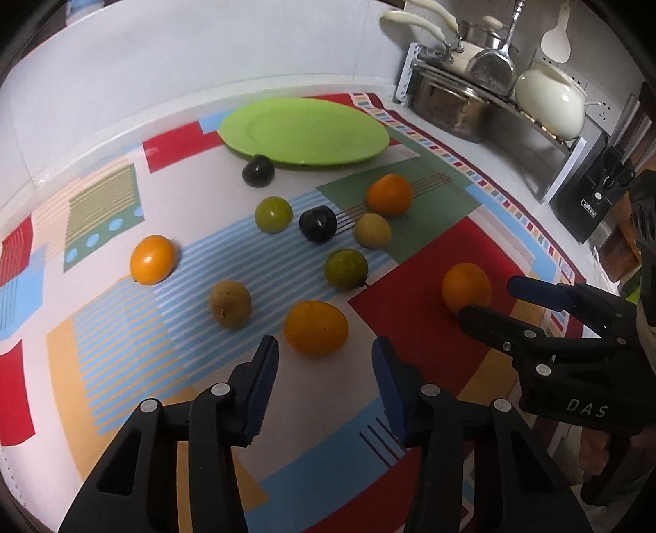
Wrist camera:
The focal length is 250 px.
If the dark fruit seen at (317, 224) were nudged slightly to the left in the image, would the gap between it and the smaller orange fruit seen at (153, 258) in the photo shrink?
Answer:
yes
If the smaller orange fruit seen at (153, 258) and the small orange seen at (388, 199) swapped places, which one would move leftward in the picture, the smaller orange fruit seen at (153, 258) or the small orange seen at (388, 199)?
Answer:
the small orange
